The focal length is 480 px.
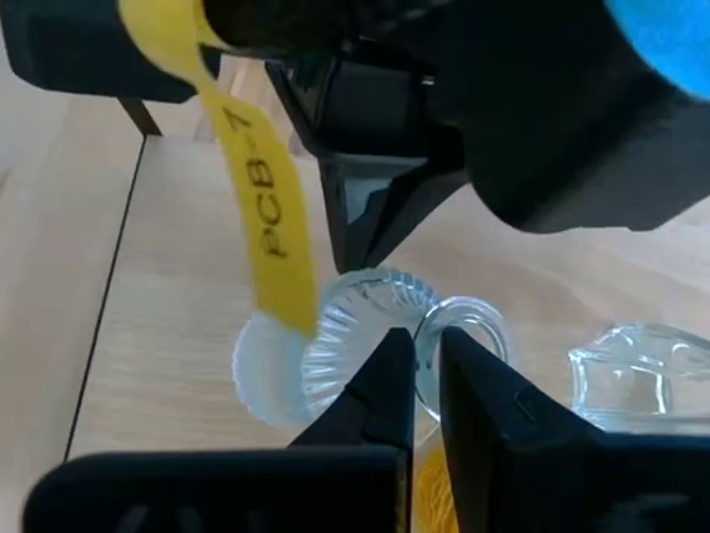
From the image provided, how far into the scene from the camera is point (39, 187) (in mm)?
283

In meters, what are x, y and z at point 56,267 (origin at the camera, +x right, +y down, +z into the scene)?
(-0.166, 0.000, 0.274)

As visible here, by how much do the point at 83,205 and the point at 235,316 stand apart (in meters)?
0.125

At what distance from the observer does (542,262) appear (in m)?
0.259

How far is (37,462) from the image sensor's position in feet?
0.825

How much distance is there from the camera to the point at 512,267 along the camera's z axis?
256 mm

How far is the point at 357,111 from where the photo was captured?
0.377 feet

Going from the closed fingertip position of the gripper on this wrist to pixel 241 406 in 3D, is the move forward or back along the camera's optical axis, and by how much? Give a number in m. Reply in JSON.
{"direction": "forward", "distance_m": 0.118}

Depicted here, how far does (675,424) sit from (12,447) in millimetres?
347

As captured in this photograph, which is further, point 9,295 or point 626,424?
point 9,295

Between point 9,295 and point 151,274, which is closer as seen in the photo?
point 151,274

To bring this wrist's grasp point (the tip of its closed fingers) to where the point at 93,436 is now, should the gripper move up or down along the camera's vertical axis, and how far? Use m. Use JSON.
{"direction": "down", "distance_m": 0.056}

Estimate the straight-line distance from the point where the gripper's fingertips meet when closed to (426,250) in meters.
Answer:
0.148

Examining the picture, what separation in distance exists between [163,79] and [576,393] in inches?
9.39

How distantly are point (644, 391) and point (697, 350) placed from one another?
43 millimetres

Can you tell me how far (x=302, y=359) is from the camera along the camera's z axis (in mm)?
138

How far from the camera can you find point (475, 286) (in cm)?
25.1

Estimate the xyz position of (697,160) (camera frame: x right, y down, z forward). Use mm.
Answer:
(52, -16, 70)

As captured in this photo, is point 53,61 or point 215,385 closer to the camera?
point 53,61

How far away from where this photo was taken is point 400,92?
114 millimetres

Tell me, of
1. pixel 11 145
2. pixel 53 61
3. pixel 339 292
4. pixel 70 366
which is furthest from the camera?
pixel 11 145

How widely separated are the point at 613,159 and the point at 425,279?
7.28 inches

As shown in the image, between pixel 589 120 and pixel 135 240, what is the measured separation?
22.2cm

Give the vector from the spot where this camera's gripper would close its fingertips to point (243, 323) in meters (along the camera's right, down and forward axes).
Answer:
(-0.069, 0.009, 0.126)

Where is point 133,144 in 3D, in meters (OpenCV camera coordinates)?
(-0.133, -0.074, 0.295)

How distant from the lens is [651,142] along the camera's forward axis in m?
0.063

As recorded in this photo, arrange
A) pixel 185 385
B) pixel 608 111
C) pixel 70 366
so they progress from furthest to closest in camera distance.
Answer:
pixel 70 366
pixel 185 385
pixel 608 111
